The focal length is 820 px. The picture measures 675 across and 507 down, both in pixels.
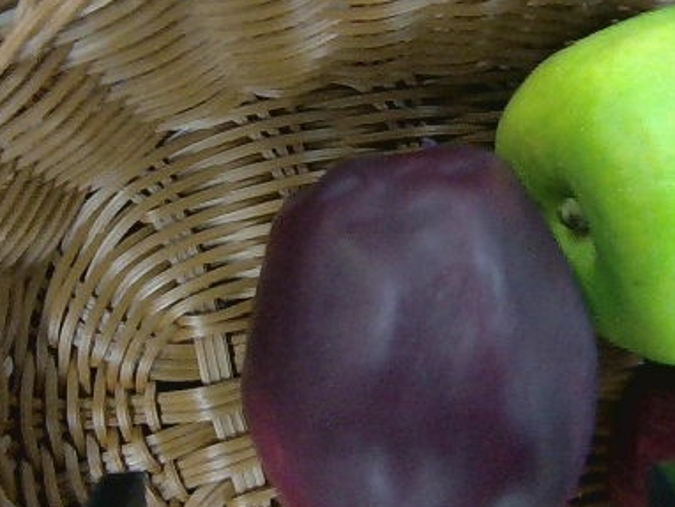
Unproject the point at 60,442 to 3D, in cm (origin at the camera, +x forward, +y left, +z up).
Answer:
(21.4, 7.1, -4.8)

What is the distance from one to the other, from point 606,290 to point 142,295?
4.52 inches

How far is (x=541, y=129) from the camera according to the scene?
0.608 ft

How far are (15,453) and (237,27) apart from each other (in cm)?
12.2

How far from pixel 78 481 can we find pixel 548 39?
0.17 m

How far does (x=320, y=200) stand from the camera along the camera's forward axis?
0.542ft

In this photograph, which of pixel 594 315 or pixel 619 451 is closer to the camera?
pixel 594 315

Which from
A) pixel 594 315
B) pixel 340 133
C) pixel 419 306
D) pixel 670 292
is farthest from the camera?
pixel 340 133

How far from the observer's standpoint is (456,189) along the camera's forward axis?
0.16 metres

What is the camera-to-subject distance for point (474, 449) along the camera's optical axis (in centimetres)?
15.7

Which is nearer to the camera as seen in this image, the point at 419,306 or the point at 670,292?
the point at 419,306

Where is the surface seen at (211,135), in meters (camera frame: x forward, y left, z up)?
(0.214, 0.033, 0.031)

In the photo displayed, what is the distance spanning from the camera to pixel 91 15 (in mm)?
156

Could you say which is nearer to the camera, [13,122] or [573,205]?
[13,122]

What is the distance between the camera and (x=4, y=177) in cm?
17.3

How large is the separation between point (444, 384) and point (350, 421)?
19mm

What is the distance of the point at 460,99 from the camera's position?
0.743ft

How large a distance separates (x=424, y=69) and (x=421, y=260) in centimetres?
8.4

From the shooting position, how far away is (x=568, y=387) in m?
0.16

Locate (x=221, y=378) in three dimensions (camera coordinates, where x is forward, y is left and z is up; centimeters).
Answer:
(22.2, 3.1, -3.3)

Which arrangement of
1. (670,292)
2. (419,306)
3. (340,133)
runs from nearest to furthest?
(419,306), (670,292), (340,133)

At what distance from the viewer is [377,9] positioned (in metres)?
0.19
